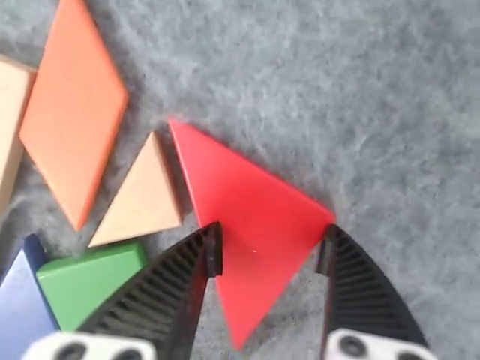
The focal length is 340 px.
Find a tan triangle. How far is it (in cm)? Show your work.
Pixel: (144, 208)
Edge pixels: (120, 188), (181, 222)
Span in the image = sqrt((181 - 120)^2 + (222 - 188)^2) = 70 px
True span ≈ 2.4 cm
Depth = focal length * true span / span in the image = 340 * 2.4 / 70 = 11.7 cm
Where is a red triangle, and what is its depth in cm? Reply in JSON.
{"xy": [272, 224], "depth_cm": 12.1}
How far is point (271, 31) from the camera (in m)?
0.114
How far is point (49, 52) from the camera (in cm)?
10.1
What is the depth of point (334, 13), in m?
0.114
